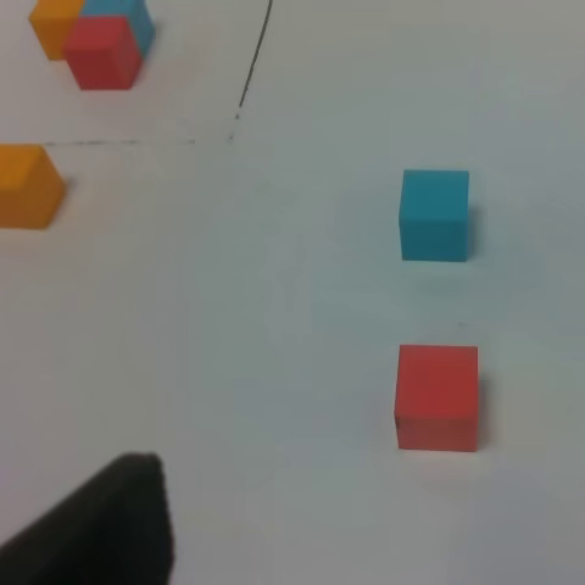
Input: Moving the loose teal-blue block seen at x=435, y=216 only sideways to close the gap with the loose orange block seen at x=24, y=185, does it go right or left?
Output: left
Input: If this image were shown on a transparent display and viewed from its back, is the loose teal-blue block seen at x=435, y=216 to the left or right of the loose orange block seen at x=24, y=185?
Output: left
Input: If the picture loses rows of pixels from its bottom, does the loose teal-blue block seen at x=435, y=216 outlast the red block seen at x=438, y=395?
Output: yes
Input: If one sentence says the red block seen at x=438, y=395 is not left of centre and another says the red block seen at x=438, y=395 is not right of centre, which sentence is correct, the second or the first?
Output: the first
